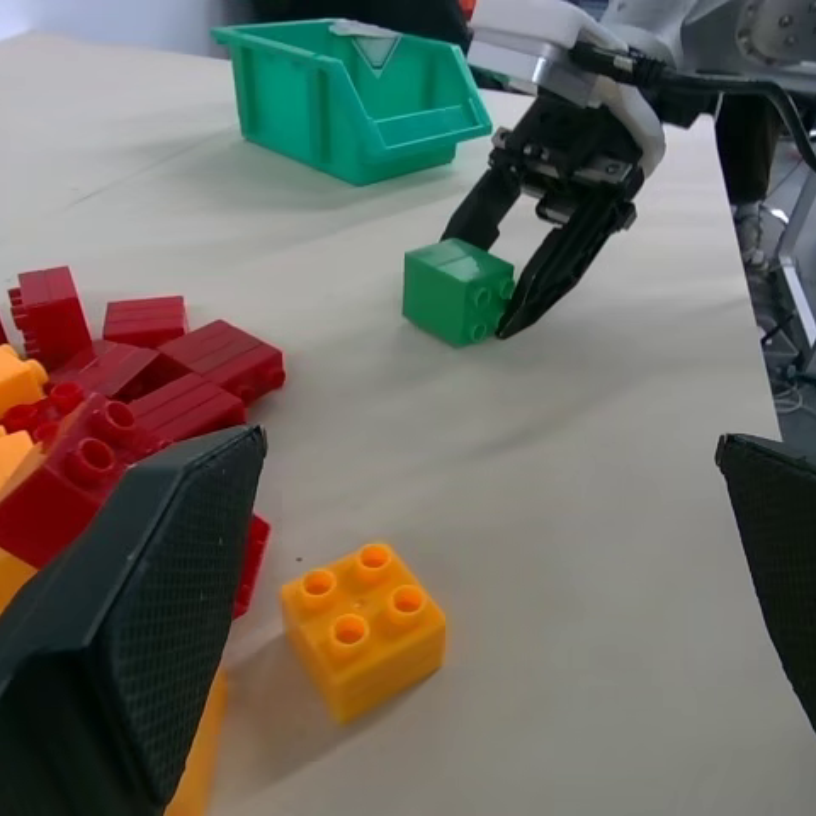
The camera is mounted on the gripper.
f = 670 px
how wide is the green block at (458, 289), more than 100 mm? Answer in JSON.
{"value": false}
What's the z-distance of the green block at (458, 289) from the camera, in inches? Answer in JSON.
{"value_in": 11.0}
